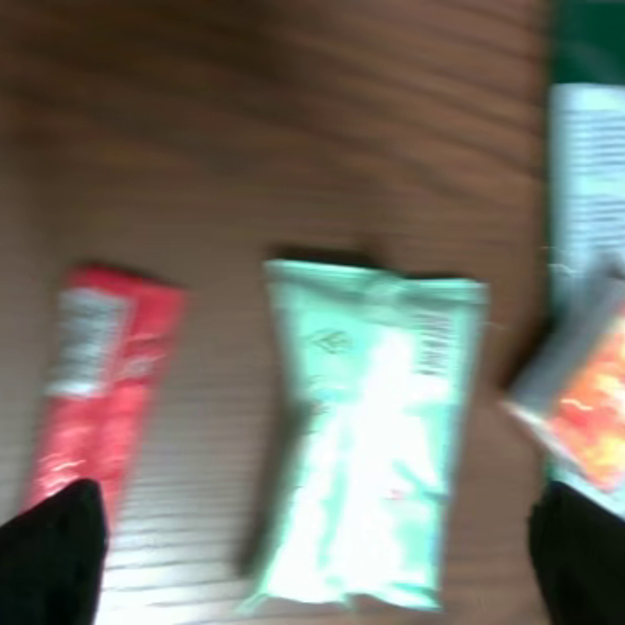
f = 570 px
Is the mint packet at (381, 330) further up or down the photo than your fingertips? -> The mint packet at (381, 330) is further up in the photo.
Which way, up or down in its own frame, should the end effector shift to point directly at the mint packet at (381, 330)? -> Go down.
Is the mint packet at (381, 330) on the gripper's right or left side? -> Right!
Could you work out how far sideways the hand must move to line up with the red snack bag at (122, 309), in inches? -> Approximately 2.4 in left.
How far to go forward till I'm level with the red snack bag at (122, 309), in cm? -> It's 9.5 cm.
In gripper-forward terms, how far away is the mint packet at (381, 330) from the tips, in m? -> 0.105 m from the fingertips.
